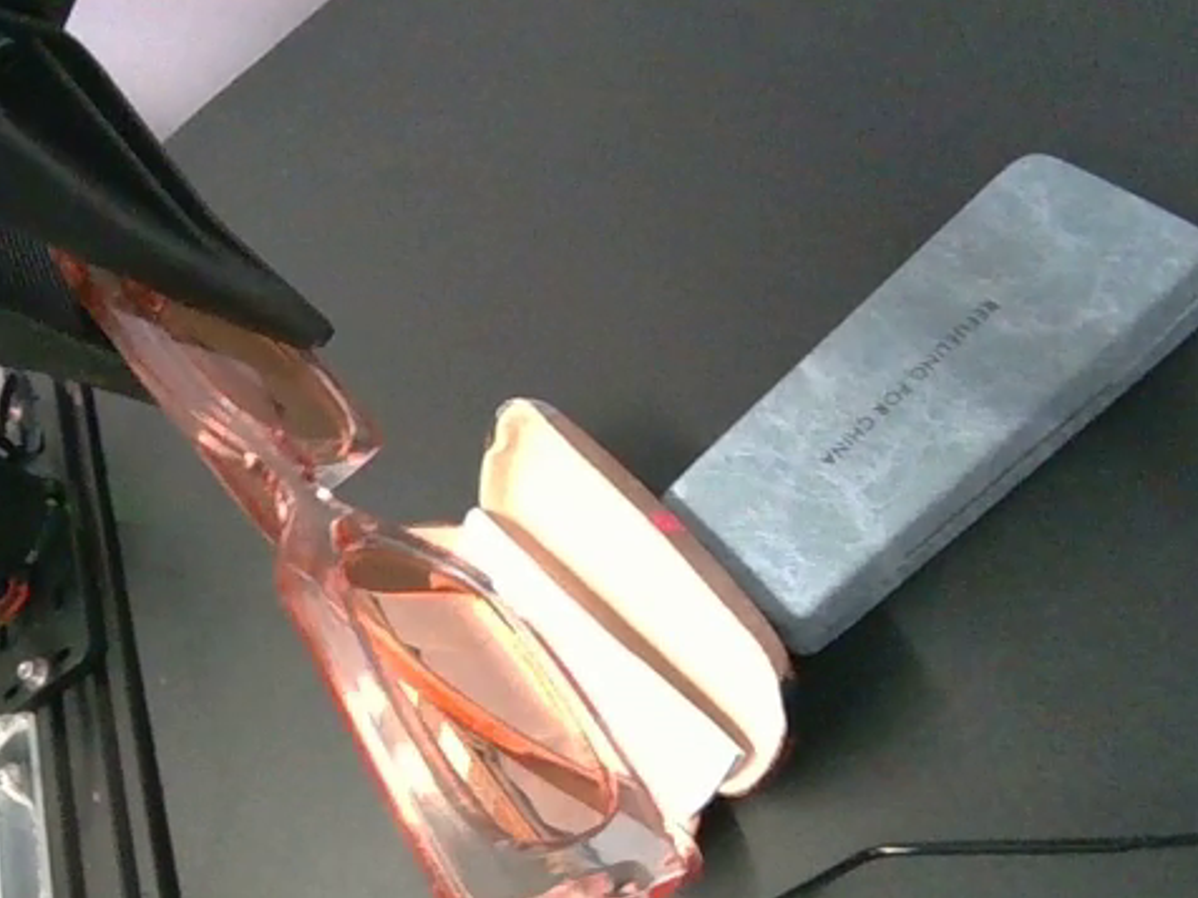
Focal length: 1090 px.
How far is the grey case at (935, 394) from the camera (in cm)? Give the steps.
Actual span ~ 15.4 cm
Opposite edges: (734, 572), (1151, 204)
Span in the image = sqrt((1151 - 734)**2 + (572 - 204)**2) = 556 px
Distance = focal length * actual span / span in the image = 1090 * 15.4 / 556 = 30.2 cm
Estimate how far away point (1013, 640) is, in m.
0.310
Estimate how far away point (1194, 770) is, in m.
0.275
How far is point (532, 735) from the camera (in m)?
0.147
